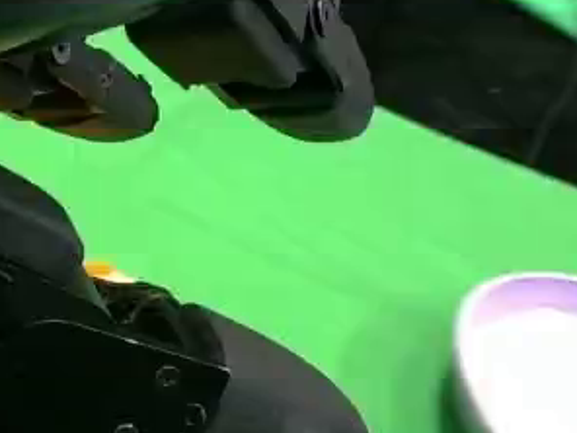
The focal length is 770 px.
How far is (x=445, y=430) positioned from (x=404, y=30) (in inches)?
27.60

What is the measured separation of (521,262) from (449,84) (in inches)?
20.97

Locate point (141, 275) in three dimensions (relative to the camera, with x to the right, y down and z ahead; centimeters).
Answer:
(-5.4, 2.2, 27.6)

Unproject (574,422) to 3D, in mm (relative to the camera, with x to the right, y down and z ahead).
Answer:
(103, 75, 291)

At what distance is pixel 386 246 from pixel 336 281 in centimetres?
5.9

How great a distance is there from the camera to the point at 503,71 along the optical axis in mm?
899

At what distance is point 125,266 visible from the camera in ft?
0.910

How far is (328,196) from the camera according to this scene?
1.327 feet

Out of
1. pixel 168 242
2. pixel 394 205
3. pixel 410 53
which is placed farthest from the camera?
pixel 410 53

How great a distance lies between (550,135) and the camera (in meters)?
0.923

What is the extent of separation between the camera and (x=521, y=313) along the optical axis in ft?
1.060

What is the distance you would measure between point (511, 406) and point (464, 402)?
43 mm

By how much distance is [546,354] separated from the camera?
1.044ft

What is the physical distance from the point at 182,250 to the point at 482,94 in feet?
2.254

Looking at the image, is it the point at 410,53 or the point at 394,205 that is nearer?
the point at 394,205

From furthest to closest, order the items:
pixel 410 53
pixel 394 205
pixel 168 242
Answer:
pixel 410 53 → pixel 394 205 → pixel 168 242

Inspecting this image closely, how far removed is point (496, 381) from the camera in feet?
0.942

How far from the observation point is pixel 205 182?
365 mm

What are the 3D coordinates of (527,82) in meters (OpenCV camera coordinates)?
(0.271, -0.154, 0.901)

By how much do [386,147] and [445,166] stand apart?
1.67 inches

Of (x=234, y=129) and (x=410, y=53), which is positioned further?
(x=410, y=53)

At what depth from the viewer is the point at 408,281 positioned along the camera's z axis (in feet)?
1.151
